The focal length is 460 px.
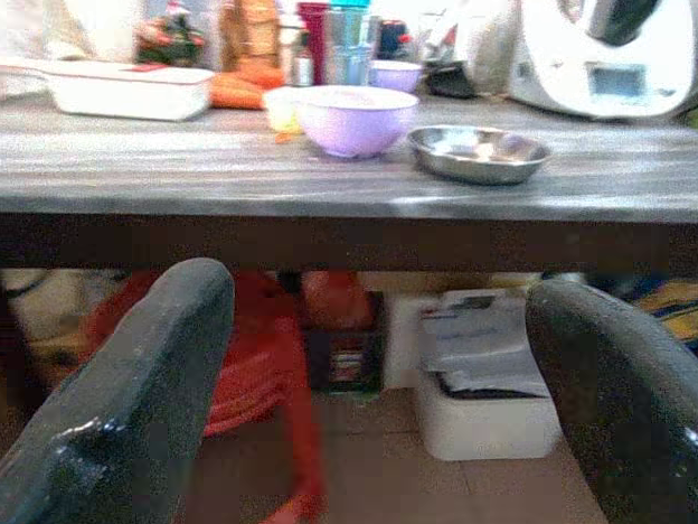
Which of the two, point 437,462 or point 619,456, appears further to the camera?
point 437,462

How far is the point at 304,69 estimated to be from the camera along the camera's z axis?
0.855 metres

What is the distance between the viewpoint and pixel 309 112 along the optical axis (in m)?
0.477

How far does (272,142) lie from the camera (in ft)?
1.807

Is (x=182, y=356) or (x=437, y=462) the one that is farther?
(x=437, y=462)

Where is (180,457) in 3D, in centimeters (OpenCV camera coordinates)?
(-2.7, 3.2, 7.3)

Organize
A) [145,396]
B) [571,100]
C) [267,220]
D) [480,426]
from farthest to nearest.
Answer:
[480,426]
[571,100]
[267,220]
[145,396]

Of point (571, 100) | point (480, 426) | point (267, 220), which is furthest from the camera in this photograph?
point (480, 426)

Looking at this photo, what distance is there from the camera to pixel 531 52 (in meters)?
0.783

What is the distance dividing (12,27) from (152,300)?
1.071 metres

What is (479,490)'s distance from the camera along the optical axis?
925mm

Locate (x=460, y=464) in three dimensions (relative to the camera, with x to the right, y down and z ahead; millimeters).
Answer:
(240, 436, 980)

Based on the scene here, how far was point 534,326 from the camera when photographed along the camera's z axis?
0.326 ft

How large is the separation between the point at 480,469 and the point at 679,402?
3.382ft

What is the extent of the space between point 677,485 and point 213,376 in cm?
7.6

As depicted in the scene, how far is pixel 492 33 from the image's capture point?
37.21 inches

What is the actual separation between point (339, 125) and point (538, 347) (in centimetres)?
40.7

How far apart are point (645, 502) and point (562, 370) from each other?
0.026 m

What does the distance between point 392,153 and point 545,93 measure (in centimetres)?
42.5

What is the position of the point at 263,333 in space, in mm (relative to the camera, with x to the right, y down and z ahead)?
(-122, 101, 648)

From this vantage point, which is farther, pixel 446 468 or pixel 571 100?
pixel 446 468

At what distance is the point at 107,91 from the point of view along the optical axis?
1.958 feet

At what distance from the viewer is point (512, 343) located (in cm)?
92.8
